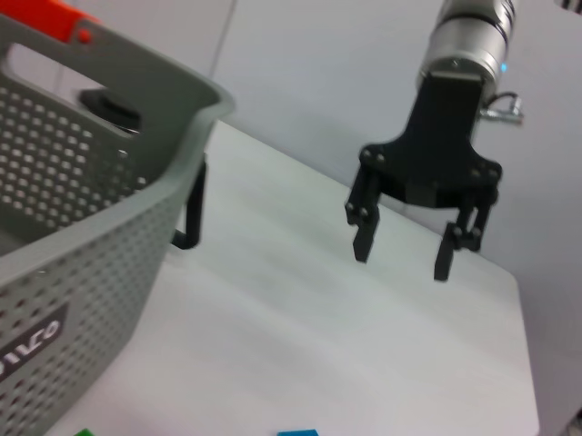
farther from lens, the spot at (x=297, y=123) or the spot at (x=80, y=348)	the spot at (x=297, y=123)
the spot at (x=542, y=200) camera range	83 cm
spatial distance the spot at (x=80, y=348) to the spot at (x=190, y=259)	25 cm
depth reading for the spot at (x=280, y=114)	92 cm
the spot at (x=190, y=259) camera depth	53 cm
camera distance the spot at (x=204, y=254) minus the spot at (x=259, y=386)	13 cm
